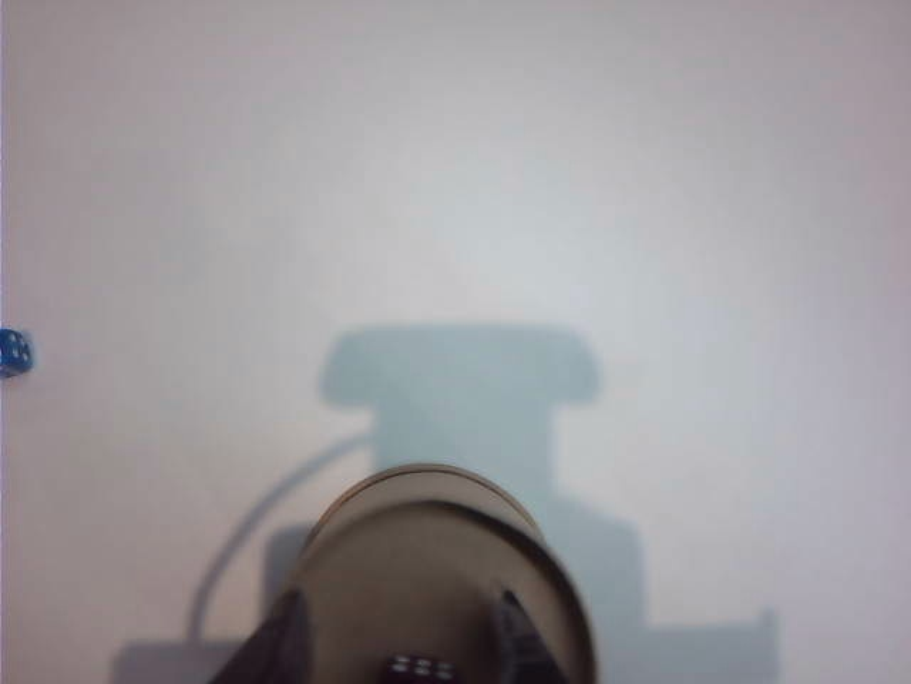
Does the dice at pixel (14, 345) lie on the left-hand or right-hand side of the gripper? left
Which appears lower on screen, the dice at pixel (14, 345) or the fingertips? the fingertips
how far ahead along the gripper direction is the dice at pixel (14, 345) 9.6 cm
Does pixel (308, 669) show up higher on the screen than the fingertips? no
